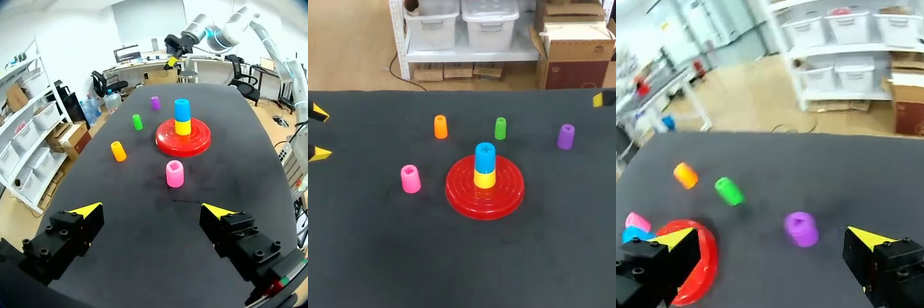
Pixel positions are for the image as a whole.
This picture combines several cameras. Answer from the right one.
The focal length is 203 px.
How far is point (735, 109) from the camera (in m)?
2.37
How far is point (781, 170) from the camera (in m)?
0.39
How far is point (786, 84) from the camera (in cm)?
240.1
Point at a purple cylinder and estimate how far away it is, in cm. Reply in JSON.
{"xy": [801, 228], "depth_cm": 23.9}
